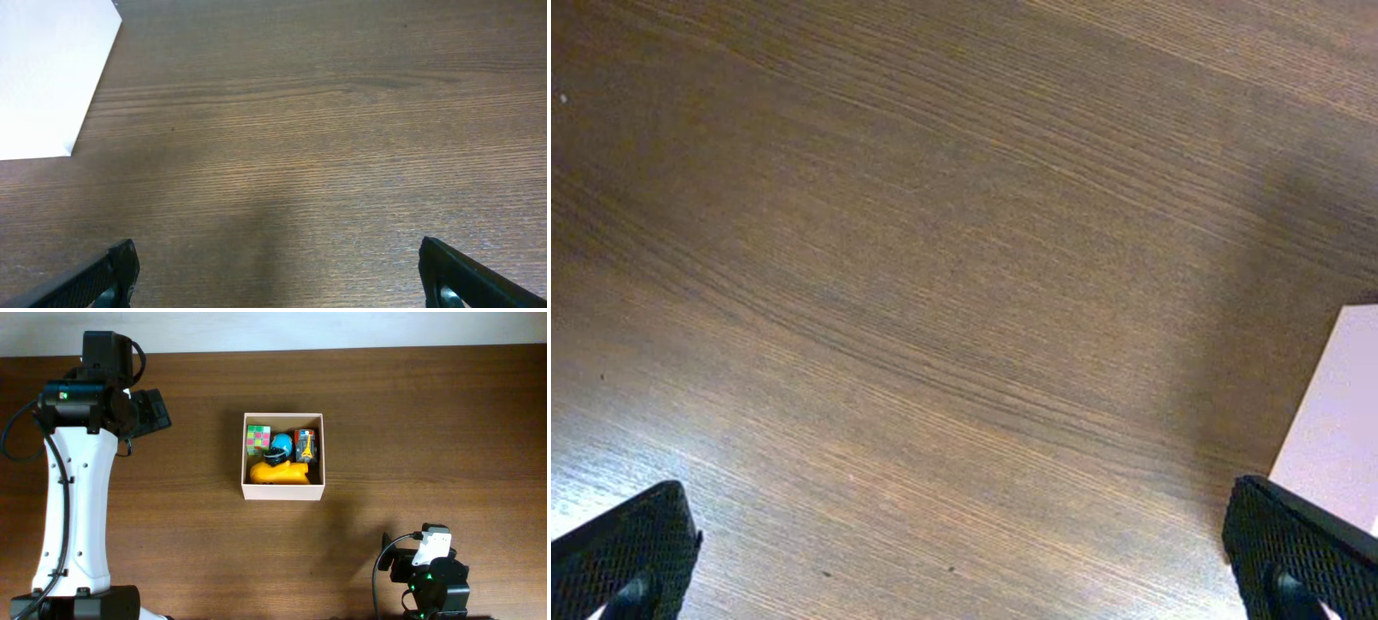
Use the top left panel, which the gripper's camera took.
Find the distance between the box wall at (x=51, y=69) and the camera. Roughly is fine.
0.22 m
For this image, determine the depth of pixel (x=110, y=144). Roughly is fine.
0.23 m
I want to know how far the box wall at (x=51, y=69) is from pixel (x=316, y=157). Roughly is fine.
0.22 m
